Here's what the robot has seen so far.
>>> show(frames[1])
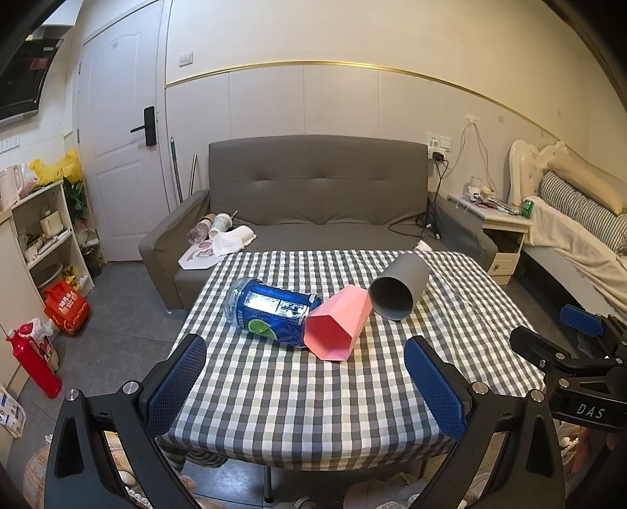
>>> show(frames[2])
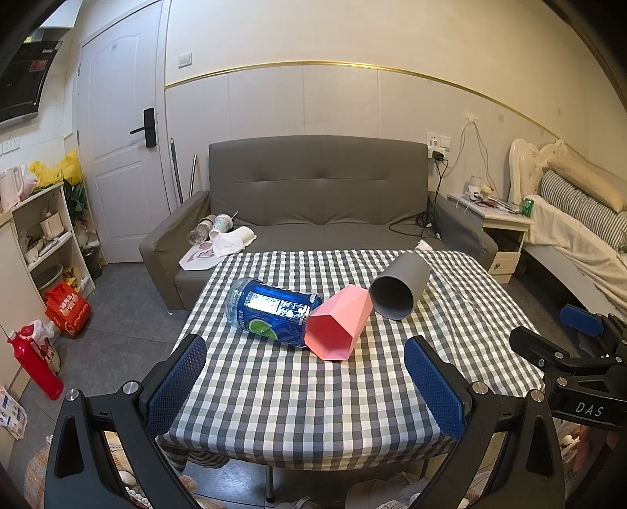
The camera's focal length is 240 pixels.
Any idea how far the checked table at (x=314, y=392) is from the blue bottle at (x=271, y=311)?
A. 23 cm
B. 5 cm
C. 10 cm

C. 10 cm

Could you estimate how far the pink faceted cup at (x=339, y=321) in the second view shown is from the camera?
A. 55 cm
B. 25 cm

B. 25 cm

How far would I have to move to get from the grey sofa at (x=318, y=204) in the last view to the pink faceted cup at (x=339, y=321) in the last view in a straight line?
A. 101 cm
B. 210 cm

A. 101 cm

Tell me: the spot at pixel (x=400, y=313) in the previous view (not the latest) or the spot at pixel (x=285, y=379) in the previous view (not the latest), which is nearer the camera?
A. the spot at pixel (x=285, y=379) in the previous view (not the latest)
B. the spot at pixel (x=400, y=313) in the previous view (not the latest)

A. the spot at pixel (x=285, y=379) in the previous view (not the latest)

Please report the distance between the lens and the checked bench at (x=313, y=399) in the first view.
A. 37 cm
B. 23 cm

B. 23 cm

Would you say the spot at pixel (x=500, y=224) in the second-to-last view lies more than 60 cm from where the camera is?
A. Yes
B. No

A. Yes

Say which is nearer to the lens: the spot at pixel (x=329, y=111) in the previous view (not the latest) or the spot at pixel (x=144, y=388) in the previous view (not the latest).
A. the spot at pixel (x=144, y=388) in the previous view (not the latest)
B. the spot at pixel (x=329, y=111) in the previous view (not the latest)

A. the spot at pixel (x=144, y=388) in the previous view (not the latest)

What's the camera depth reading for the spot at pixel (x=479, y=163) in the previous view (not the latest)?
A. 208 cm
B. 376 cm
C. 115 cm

C. 115 cm

